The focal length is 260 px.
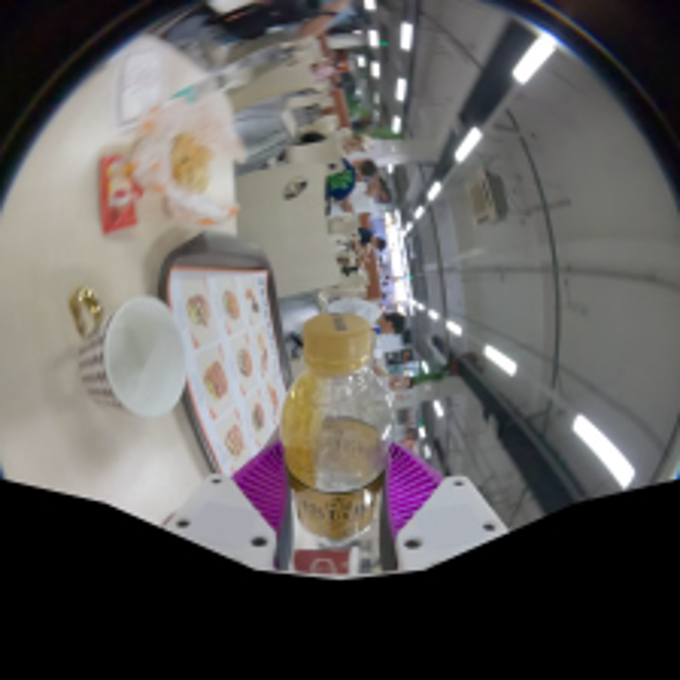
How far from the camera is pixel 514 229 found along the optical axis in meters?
3.44

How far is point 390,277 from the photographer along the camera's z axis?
7136 mm

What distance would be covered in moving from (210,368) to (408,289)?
7.35 metres

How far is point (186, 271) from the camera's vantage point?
0.845 feet

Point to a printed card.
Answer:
(122, 192)

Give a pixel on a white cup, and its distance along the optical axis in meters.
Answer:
(135, 353), 0.136 meters

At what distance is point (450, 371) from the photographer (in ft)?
21.53

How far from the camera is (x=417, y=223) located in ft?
21.88

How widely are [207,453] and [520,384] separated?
5.23 meters

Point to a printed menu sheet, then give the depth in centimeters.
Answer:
(235, 344), 35.3 centimeters

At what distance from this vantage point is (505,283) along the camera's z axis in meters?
4.17

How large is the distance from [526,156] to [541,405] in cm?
400.7

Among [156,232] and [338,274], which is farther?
[338,274]

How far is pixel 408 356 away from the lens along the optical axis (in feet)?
23.83

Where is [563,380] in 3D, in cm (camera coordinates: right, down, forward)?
(331.1, 63.5, 285.1)

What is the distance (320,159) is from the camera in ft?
5.32

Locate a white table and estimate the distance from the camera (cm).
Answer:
(183,229), 25.3 cm

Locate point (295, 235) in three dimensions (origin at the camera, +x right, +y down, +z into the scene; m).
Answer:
(-0.112, -0.253, 0.611)

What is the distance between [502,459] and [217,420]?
5.90 meters

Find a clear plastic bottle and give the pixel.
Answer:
(338, 411)

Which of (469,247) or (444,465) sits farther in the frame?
(444,465)

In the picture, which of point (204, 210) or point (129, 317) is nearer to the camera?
point (129, 317)
